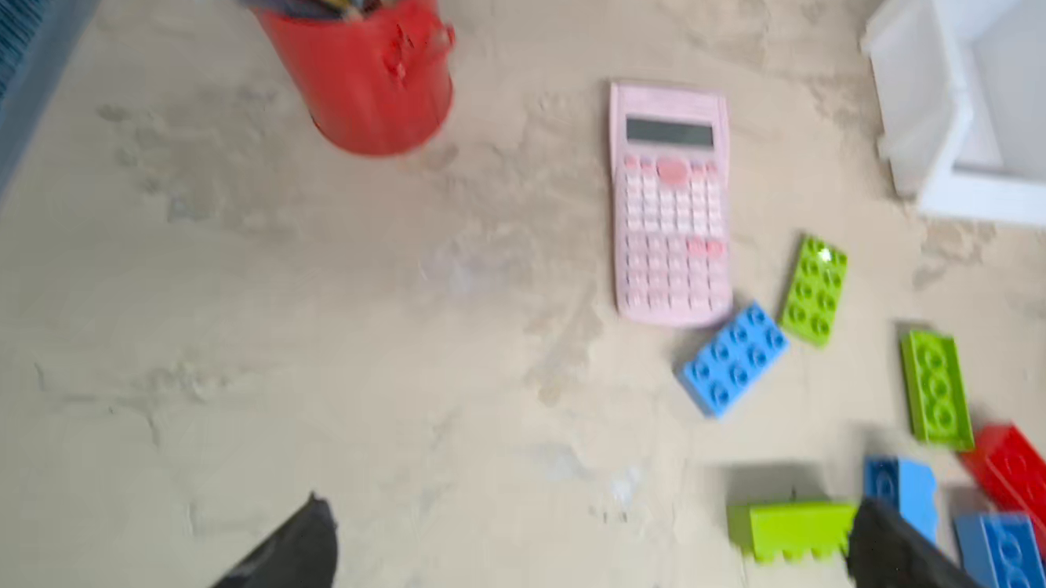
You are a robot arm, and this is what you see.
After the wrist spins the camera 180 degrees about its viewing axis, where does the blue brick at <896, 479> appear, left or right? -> left
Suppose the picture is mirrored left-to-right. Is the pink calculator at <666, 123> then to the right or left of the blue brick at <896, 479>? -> right
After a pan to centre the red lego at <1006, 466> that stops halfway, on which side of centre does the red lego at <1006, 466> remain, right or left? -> right
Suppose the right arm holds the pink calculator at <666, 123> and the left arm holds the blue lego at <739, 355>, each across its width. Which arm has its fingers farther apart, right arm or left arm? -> right arm
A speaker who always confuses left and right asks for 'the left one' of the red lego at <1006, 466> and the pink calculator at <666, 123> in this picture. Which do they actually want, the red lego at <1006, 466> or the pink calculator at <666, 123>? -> the red lego
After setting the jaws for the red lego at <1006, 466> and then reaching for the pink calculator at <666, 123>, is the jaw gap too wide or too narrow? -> too narrow
